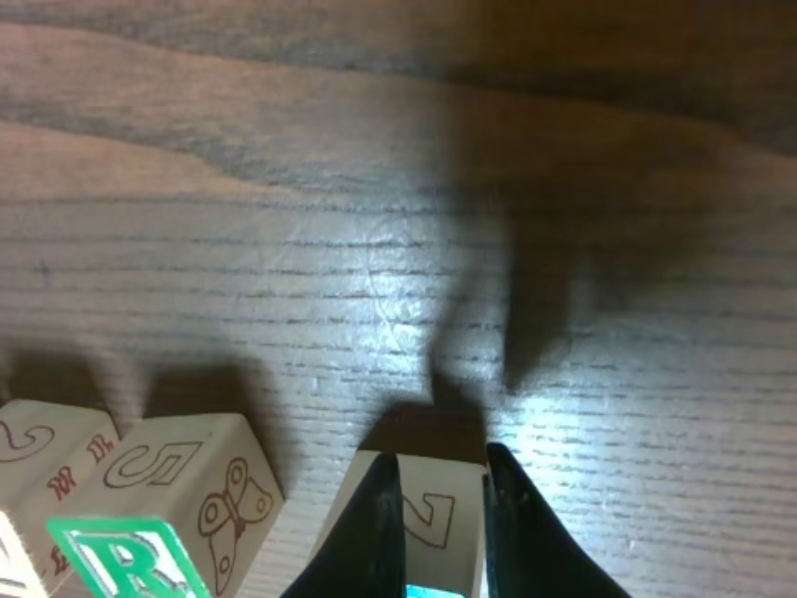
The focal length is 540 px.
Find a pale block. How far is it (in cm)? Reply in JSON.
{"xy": [161, 529], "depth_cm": 9.9}
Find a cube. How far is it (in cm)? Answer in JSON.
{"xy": [442, 490], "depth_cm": 10.7}
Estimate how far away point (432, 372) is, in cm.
10.7
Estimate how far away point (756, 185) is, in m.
0.080
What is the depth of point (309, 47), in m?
0.084
